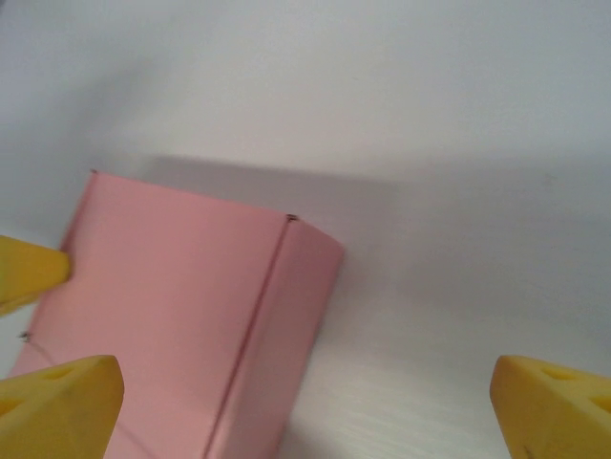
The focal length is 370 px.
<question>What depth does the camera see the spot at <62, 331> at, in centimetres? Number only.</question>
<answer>19.2</answer>
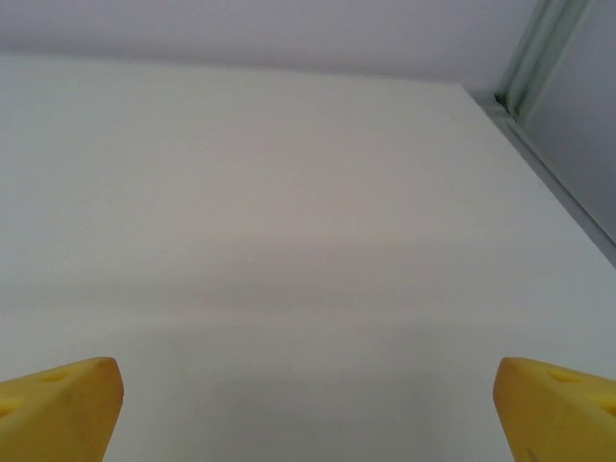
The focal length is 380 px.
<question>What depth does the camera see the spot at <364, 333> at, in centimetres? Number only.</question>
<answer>19.4</answer>
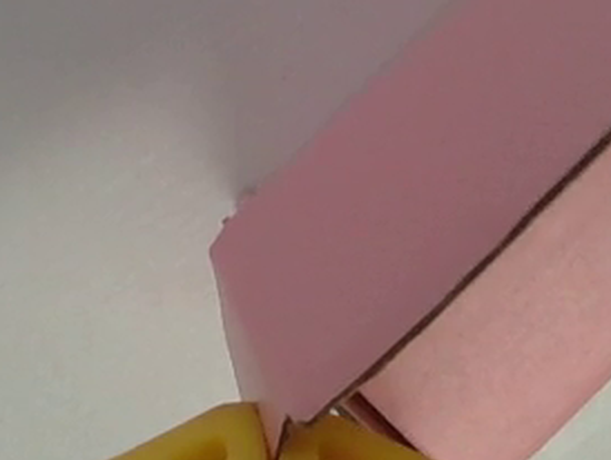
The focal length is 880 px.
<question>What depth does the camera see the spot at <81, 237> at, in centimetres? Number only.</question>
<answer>20.0</answer>
